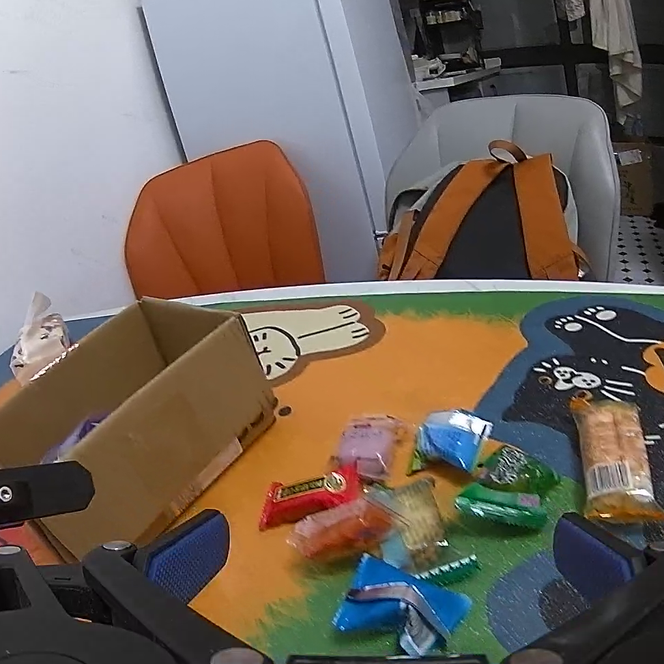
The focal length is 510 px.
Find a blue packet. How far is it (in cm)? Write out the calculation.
Location: (450, 437)
Edge pixels: (414, 442), (485, 440)
Apparent size = √((485 − 414)² + (442 − 440)²) = 71 px
Real size ≈ 4.6 cm
Depth = focal length × real size / apparent size = 510 × 4.6 / 71 = 33.0 cm
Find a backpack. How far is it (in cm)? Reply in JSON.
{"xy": [493, 218], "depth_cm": 77.3}
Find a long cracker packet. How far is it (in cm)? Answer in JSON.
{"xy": [610, 430], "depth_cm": 29.4}
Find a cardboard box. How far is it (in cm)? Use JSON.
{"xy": [177, 381], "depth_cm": 32.0}
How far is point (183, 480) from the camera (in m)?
0.332
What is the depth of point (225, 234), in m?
1.164
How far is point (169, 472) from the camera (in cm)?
32.3
